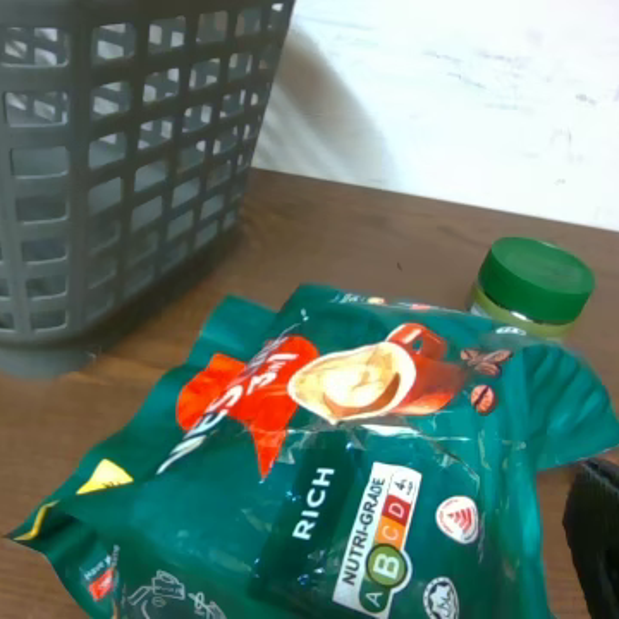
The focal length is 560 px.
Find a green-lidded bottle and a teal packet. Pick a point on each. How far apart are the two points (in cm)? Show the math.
Green-lidded bottle: pixel (537, 282), depth ≈ 32.8 cm
Teal packet: pixel (308, 489), depth ≈ 18.3 cm
Difference in the image plane ≈ 16.3 cm
Depth difference = 32.8 - 18.3 = 14.5 cm
Distance = sqrt(difference in the image plane^2 + depth difference^2) = sqrt(16.3^2 + 14.5^2) = 21.8 cm
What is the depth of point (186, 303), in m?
0.40
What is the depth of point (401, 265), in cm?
48.9
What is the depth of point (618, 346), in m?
0.44
